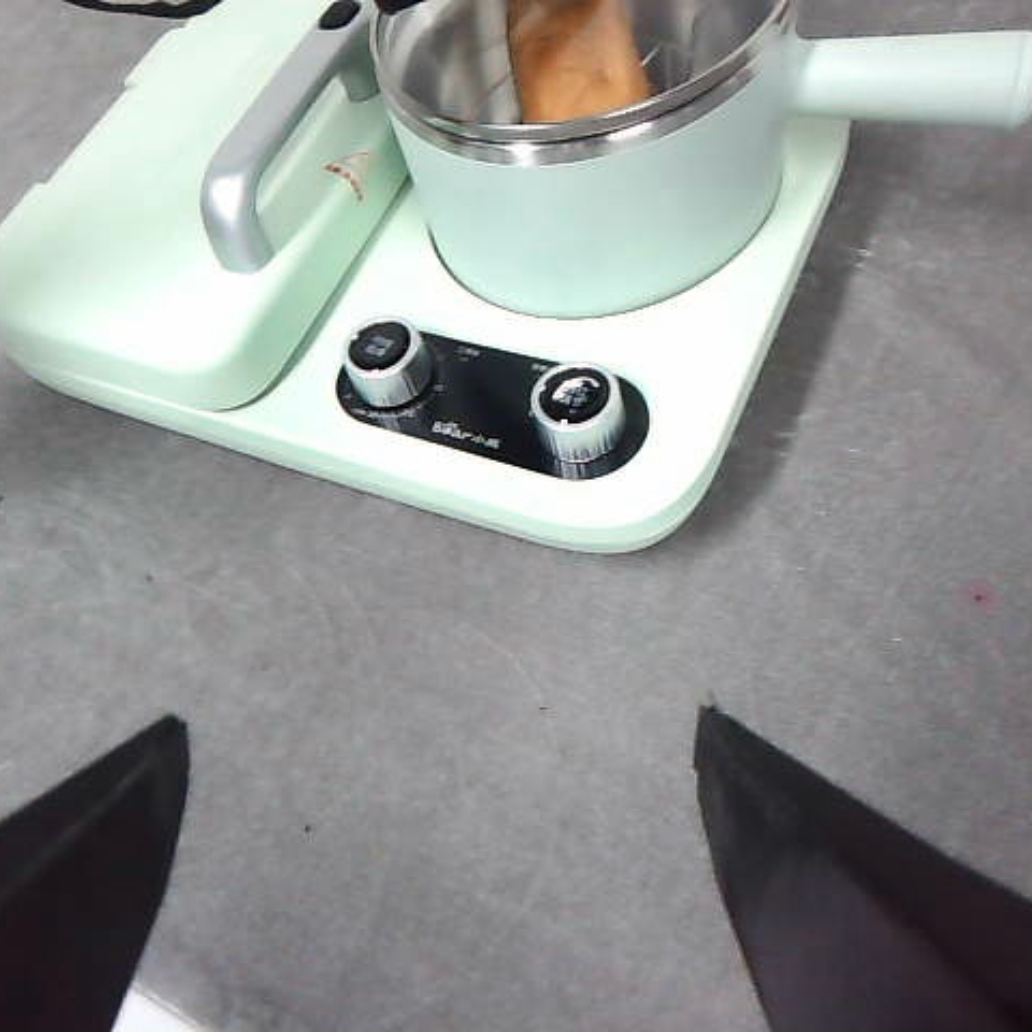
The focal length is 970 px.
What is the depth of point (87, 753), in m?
0.417
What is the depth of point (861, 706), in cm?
34.9
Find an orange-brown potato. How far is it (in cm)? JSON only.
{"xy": [581, 54], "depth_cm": 35.9}
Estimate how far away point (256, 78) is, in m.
0.483
